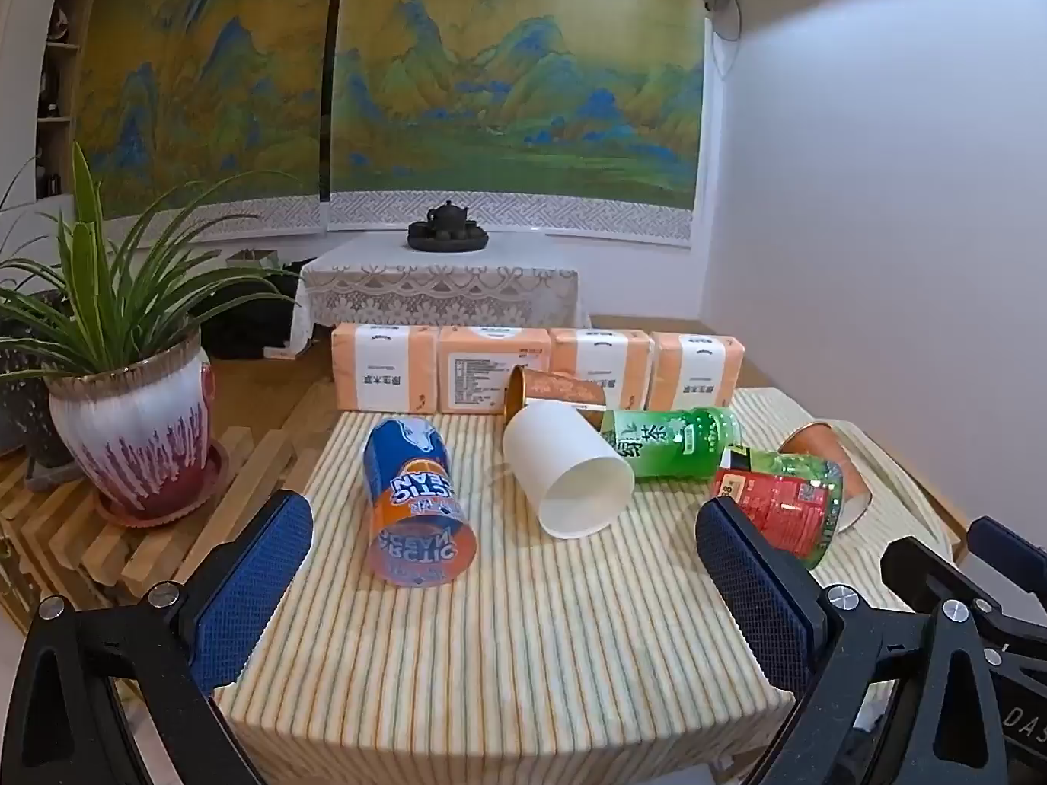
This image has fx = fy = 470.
the white paper cup seen at column 576, row 484 length: 11.3 cm
the white paper cup seen at column 576, row 484 width: 6.8 cm
the white paper cup seen at column 576, row 484 camera distance: 32.4 cm
distance camera to the blue-orange Arctic Ocean can: 26.3 cm
the blue-orange Arctic Ocean can seen at column 424, row 543 to the potted plant seen at column 123, row 371 straight line: 24.1 cm
